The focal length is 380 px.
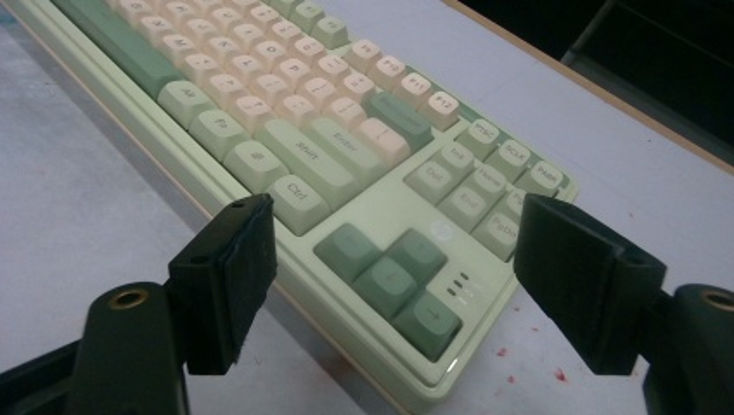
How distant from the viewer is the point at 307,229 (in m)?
0.14

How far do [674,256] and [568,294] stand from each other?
0.737ft

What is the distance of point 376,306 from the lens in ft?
0.43

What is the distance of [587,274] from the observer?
76 millimetres

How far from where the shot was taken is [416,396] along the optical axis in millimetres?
121

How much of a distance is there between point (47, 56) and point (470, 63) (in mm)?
303

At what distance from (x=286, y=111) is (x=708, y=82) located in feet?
5.38

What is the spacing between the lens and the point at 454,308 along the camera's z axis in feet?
0.45

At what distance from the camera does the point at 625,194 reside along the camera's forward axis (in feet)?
0.90

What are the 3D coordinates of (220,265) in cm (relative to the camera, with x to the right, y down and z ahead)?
(-2.6, 1.0, 6.7)

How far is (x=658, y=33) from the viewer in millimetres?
1271

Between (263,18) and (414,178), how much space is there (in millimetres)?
134

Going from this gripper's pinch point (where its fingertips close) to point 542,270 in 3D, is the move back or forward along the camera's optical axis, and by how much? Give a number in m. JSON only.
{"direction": "back", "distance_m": 0.023}

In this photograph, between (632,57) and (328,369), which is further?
(632,57)

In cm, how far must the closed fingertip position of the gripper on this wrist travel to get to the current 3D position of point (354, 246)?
2.9

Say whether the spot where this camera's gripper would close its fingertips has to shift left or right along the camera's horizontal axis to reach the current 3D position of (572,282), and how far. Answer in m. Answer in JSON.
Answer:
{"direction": "right", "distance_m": 0.035}

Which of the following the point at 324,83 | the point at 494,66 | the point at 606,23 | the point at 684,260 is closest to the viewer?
the point at 324,83

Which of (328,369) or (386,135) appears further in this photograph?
(386,135)

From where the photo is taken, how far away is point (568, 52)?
145.5 cm

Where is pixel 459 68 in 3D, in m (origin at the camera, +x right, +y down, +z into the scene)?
(0.082, -0.122, 0.328)

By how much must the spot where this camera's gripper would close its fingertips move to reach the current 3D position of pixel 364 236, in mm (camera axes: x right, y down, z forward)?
(-9, 4, 31)

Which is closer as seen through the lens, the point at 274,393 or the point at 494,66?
the point at 274,393

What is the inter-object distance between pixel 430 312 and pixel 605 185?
21.7cm

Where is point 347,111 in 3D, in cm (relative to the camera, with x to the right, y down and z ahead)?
(-0.9, -4.7, 18.4)

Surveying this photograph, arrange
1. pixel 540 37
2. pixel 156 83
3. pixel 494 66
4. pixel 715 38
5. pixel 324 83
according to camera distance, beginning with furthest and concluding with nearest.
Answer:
pixel 540 37, pixel 715 38, pixel 494 66, pixel 324 83, pixel 156 83

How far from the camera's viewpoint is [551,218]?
8.7cm

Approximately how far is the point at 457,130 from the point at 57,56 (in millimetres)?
208
